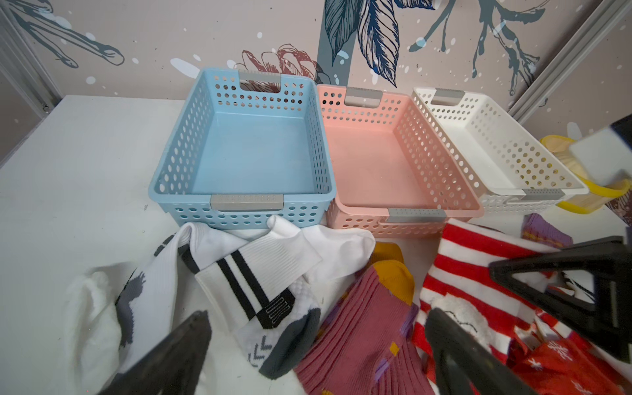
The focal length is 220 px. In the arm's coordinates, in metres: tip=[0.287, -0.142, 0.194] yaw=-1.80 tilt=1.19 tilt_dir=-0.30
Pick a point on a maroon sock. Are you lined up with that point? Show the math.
Maroon sock: pixel (362, 328)
Where the gripper would land, going straight down: (286, 363)
Error right in the image ≈ 0.081 m
Error up in the image ≈ 0.031 m
Image right, in the arm's axes = (cos(yaw), sin(yaw)) = (cos(-1.80), sin(-1.80)) = (-0.227, -0.974)
Image up, in the arm's axes = (-sin(yaw), cos(yaw)) = (0.974, -0.227)
Move = error right · image right + error up · image up = 0.081 · (-0.227, -0.974) + 0.031 · (0.974, -0.227) = (0.012, -0.086) m
New position = tip + move = (0.287, -0.142) + (0.012, -0.086) = (0.299, -0.228) m
Length of the move = √(0.012² + (-0.086)²) = 0.087 m
Lined up (within 0.02 m)? 0.087 ≥ 0.02, so no
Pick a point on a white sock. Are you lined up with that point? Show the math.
White sock: pixel (253, 274)
Where the gripper would land, going straight down: (286, 363)
Error right in the image ≈ -0.046 m
Error up in the image ≈ 0.081 m
Image right, in the arm's axes = (cos(yaw), sin(yaw)) = (cos(-1.80), sin(-1.80)) = (-0.227, -0.974)
Image up, in the arm's axes = (-sin(yaw), cos(yaw)) = (0.974, -0.227)
Move = error right · image right + error up · image up = -0.046 · (-0.227, -0.974) + 0.081 · (0.974, -0.227) = (0.089, 0.026) m
New position = tip + move = (0.287, -0.142) + (0.089, 0.026) = (0.376, -0.116) m
Length of the move = √(0.089² + 0.026²) = 0.093 m
Lined up (within 0.02 m)? 0.093 ≥ 0.02, so no
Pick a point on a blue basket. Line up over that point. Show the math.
Blue basket: pixel (177, 147)
Where the gripper would land, going straight down: (286, 363)
Error right in the image ≈ -0.168 m
Error up in the image ≈ 0.212 m
Image right, in the arm's axes = (cos(yaw), sin(yaw)) = (cos(-1.80), sin(-1.80)) = (-0.227, -0.974)
Image up, in the arm's axes = (-sin(yaw), cos(yaw)) = (0.974, -0.227)
Move = error right · image right + error up · image up = -0.168 · (-0.227, -0.974) + 0.212 · (0.974, -0.227) = (0.245, 0.116) m
New position = tip + move = (0.287, -0.142) + (0.245, 0.116) = (0.532, -0.026) m
Length of the move = √(0.245² + 0.116²) = 0.271 m
Lined up before moving (within 0.02 m)? 0.271 ≥ 0.02, so no
